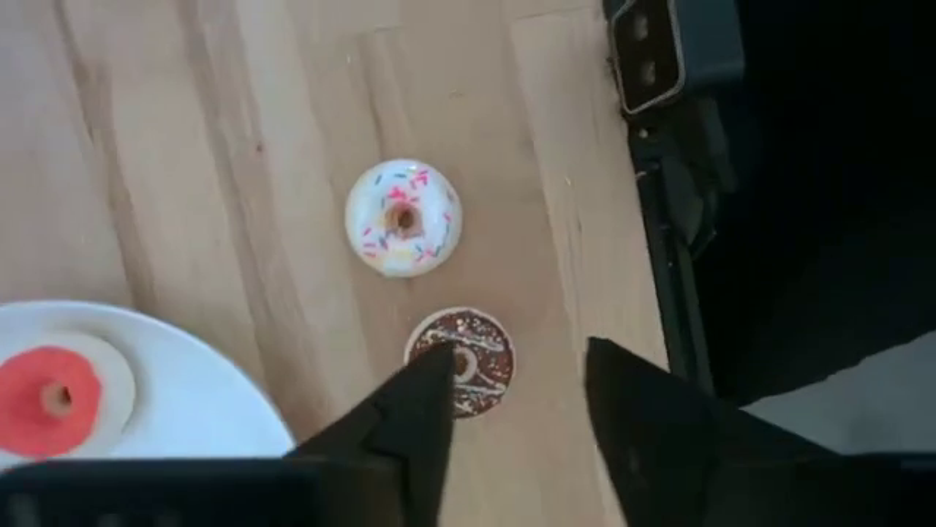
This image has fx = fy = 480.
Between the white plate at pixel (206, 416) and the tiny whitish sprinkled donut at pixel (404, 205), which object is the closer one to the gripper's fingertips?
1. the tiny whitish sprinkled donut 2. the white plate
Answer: 1. the tiny whitish sprinkled donut
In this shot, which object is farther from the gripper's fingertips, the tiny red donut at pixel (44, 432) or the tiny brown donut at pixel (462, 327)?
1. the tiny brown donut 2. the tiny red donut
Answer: 2. the tiny red donut
